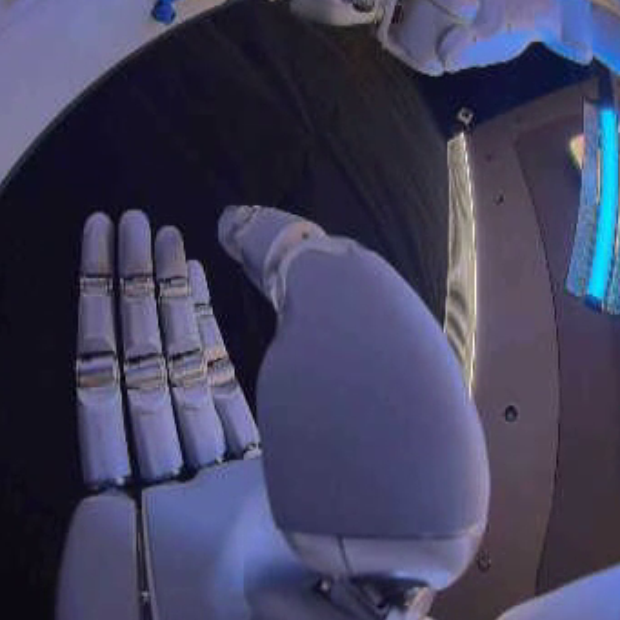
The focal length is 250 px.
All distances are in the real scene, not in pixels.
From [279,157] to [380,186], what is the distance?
0.603 meters

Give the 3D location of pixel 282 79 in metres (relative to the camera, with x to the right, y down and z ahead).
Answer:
(-0.070, -0.650, 0.716)

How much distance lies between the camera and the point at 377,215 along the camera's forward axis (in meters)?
1.025

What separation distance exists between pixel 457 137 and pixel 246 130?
2552 mm

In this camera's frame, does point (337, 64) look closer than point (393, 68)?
Yes

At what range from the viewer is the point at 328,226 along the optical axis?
0.785 metres

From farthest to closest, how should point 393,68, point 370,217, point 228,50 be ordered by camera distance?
point 393,68, point 370,217, point 228,50

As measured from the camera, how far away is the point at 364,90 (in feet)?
3.756

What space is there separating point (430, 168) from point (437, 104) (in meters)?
1.121

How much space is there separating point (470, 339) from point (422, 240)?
553 millimetres

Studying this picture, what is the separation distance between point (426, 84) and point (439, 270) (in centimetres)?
181.4

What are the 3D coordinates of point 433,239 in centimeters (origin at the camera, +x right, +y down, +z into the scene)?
(80.3, -35.9, 147.3)

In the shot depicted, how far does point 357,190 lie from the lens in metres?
0.936

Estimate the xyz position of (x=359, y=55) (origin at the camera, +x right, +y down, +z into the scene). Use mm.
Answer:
(357, -1248, 1211)

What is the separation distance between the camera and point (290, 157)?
69.4 centimetres

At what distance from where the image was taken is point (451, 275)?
1582mm

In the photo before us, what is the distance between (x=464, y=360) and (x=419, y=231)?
64.9cm

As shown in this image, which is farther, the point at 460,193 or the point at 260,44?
the point at 460,193

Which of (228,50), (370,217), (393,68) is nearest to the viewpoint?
(228,50)

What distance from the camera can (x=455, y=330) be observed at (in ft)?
4.634

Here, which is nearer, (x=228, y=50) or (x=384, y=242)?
(x=228, y=50)

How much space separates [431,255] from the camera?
142.1cm

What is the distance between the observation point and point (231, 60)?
570 millimetres
